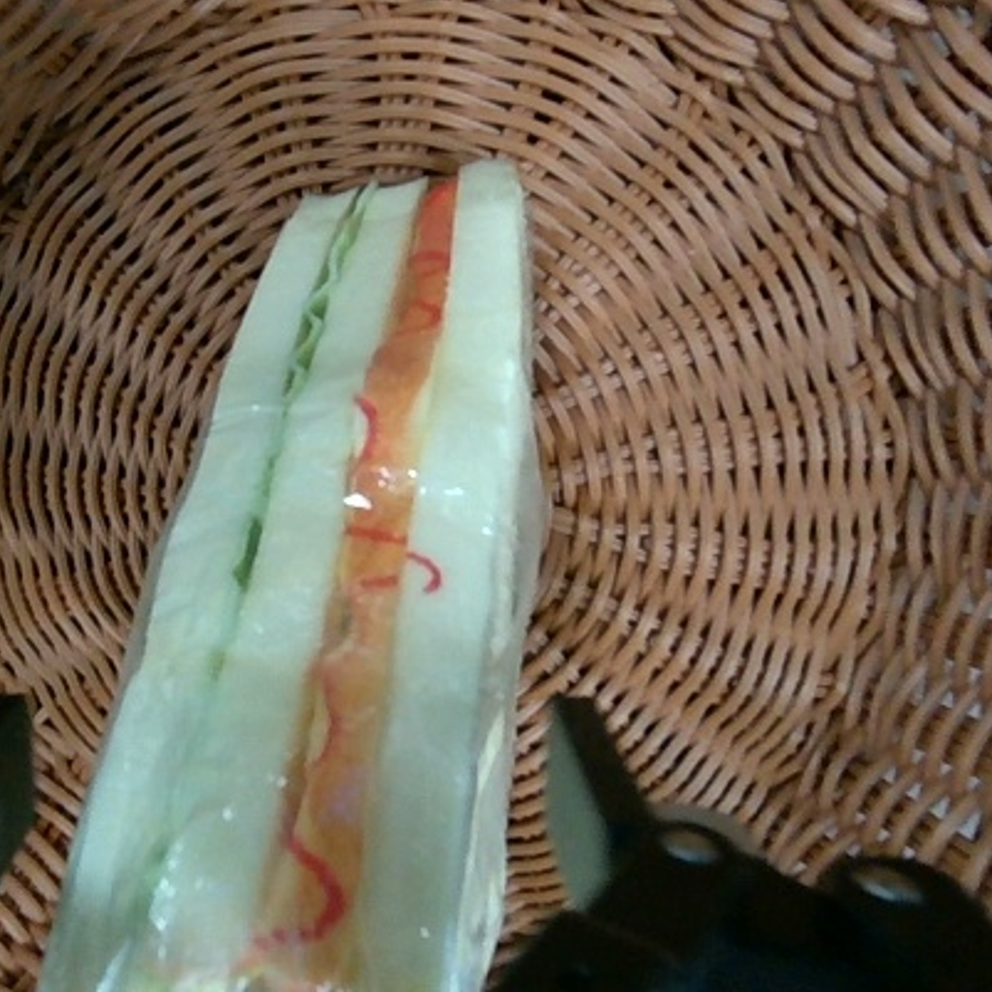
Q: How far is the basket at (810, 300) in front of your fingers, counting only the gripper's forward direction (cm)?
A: about 4 centimeters
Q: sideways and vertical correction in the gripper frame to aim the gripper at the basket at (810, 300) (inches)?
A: 4 inches to the right; 3 inches up
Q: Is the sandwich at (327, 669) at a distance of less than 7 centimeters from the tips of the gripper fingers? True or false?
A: true
